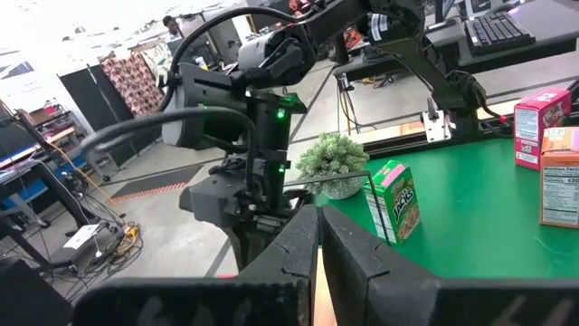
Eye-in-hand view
Would the green cereal box located at (393, 179) be left of centre in a horizontally flipped copy of this image?
1. yes
2. no
Answer:
1
If a hand at the photo's centre retreats from the green cereal box located at (393, 179), does it go right or left?
1. left
2. right
Answer:
1
